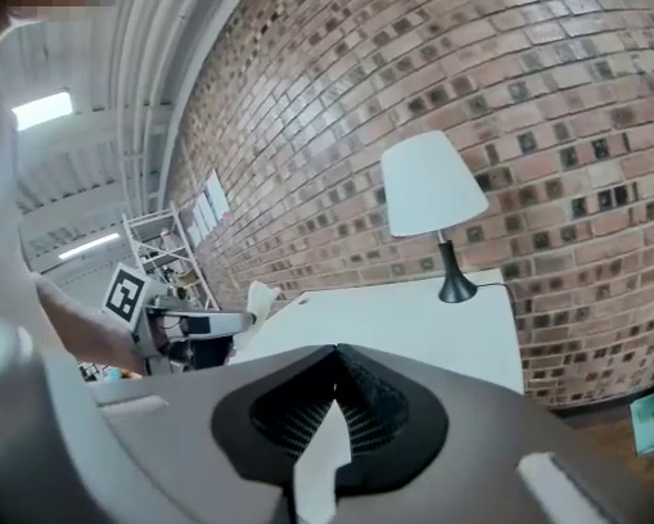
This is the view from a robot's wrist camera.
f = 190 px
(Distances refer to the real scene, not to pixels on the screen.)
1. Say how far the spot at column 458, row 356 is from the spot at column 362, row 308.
About 325 millimetres.
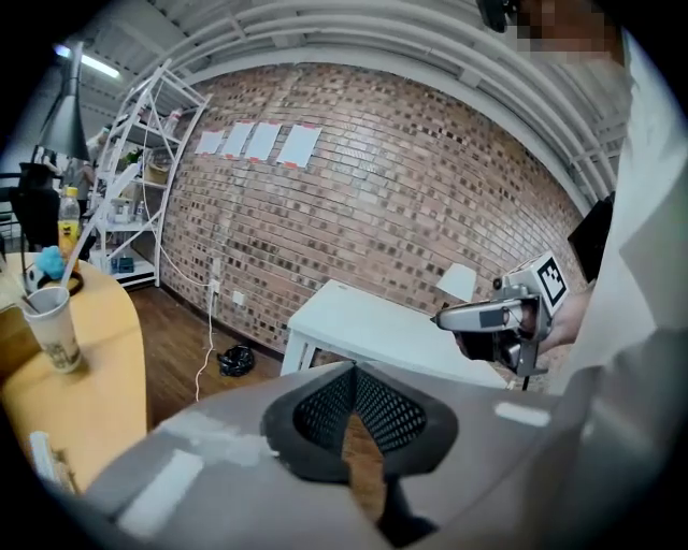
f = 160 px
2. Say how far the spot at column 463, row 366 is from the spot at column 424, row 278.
About 589 millimetres.
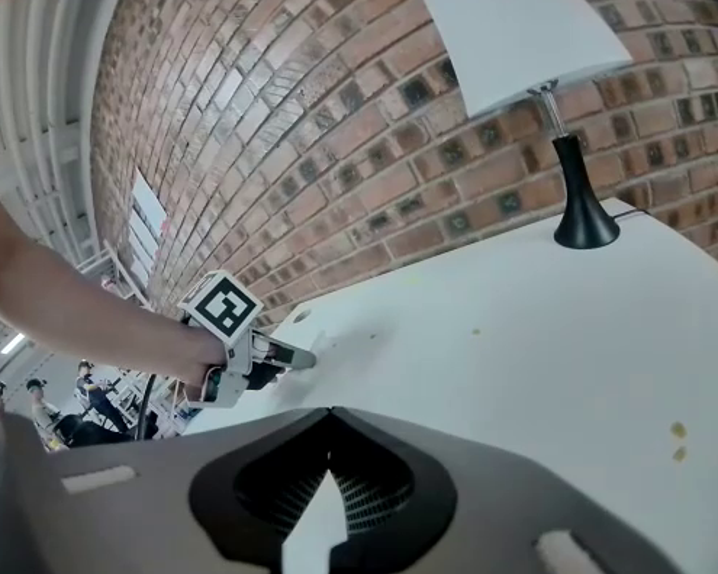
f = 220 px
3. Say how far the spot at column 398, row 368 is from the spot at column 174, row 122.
About 913 millimetres.
